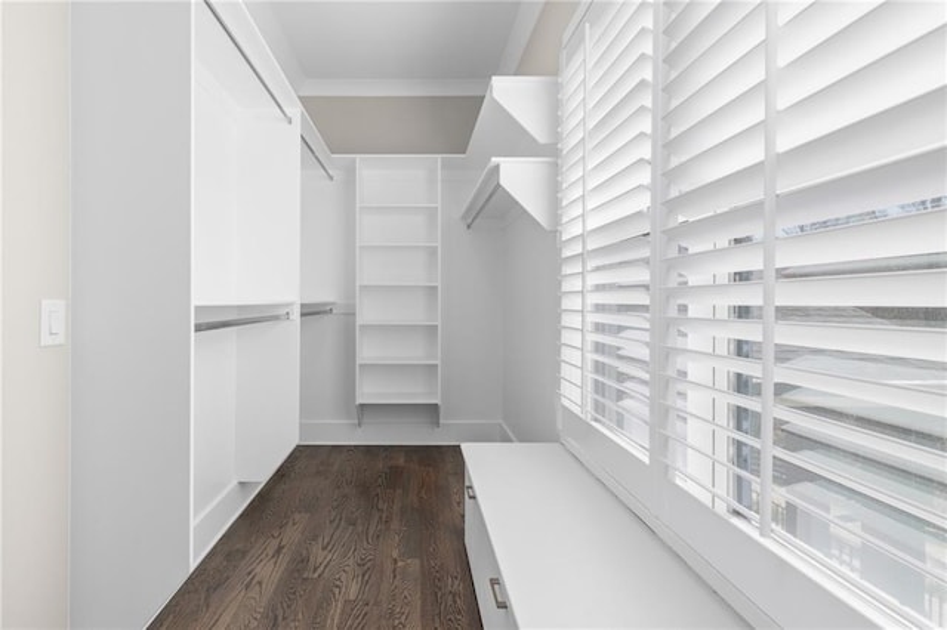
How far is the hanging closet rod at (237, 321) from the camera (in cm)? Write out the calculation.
Opposite edges: (194, 328), (291, 315)
Physical size ~ 34.5 cm
Size in the image = sqrt((291 - 194)**2 + (328 - 315)**2) = 98 px
Focal length ~ 610 px
Depth = focal length * physical size / size in the image = 610 * 34.5 / 98 = 214.7 cm
